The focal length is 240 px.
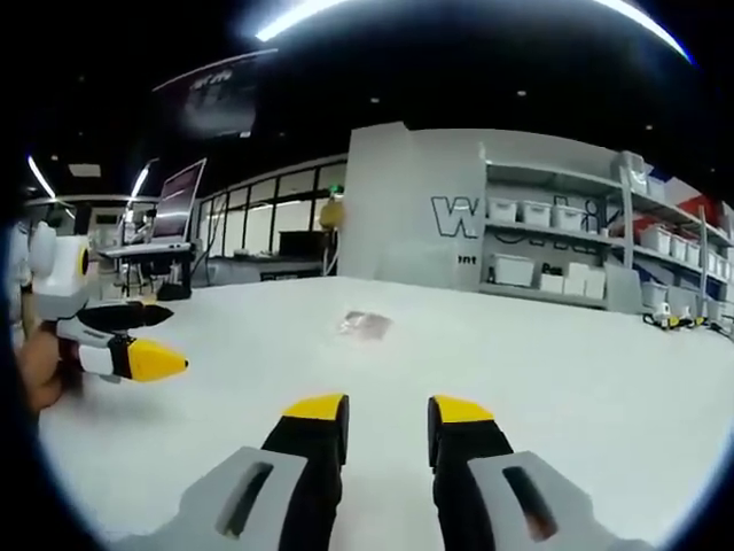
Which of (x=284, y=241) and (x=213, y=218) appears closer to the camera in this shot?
(x=284, y=241)

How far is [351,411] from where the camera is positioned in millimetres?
178

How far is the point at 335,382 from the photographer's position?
0.222 m

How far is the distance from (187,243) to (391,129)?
289.3 centimetres

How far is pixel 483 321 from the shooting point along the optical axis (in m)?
0.491

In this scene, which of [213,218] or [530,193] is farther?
[213,218]

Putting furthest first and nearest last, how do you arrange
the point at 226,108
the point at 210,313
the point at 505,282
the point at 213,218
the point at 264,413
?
the point at 213,218 → the point at 505,282 → the point at 226,108 → the point at 210,313 → the point at 264,413

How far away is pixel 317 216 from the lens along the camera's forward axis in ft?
12.740

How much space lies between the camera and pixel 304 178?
3932 millimetres

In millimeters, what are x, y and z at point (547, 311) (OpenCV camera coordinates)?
(517, 80, 621)

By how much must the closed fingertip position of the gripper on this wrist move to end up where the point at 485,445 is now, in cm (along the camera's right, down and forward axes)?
(2.3, -0.3, -6.6)

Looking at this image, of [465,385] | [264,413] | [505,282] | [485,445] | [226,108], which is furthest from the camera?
[505,282]

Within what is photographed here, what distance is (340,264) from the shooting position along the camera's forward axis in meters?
2.940

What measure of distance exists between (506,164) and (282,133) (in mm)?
2970

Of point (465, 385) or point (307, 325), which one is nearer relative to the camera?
point (465, 385)

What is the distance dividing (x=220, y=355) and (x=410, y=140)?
3.082 metres

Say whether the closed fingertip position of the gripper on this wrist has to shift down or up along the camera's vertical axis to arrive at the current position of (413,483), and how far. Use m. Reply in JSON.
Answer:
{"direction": "down", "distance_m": 0.059}

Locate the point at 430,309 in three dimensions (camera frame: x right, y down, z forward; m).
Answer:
(0.124, 0.058, 0.589)

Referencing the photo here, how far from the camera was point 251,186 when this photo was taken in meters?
4.441

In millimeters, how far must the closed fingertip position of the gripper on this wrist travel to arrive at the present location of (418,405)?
84

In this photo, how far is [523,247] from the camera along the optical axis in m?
2.294

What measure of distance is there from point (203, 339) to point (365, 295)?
0.503m

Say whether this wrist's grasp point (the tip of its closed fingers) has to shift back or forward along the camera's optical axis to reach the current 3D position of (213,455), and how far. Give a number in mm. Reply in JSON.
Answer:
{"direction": "back", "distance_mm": 30}

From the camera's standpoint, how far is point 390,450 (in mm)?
135

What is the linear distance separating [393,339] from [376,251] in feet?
8.159

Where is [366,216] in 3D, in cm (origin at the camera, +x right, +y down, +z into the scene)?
(-16.3, -82.1, 279.5)

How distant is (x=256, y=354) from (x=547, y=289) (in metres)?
2.307
